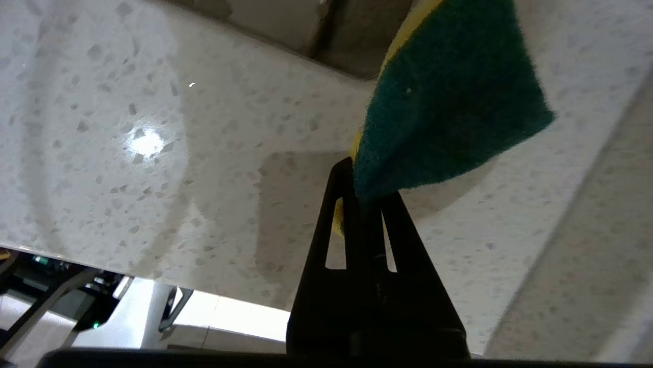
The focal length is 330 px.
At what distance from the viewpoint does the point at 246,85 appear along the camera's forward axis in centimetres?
11.8

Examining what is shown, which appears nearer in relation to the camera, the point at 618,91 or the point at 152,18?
the point at 152,18

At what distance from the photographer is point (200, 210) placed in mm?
126

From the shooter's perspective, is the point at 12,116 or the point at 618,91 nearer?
the point at 12,116

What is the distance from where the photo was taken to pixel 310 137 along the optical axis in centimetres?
12.6

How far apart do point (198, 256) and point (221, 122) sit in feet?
0.179

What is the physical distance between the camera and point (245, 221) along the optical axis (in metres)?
0.131

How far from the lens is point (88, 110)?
0.111 meters

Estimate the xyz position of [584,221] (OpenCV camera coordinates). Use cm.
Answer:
(11.3, 1.6, 14.4)

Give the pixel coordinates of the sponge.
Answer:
(449,96)

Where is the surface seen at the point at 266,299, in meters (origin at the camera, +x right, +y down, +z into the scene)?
(-0.027, 0.049, 0.142)

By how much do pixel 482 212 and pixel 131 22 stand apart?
0.503ft

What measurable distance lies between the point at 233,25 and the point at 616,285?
0.176m

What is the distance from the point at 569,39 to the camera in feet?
0.426

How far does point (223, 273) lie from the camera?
13.6cm

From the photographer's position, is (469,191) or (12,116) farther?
(469,191)

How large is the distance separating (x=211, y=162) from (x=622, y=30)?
0.171 metres

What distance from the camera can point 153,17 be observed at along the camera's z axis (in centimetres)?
10.8
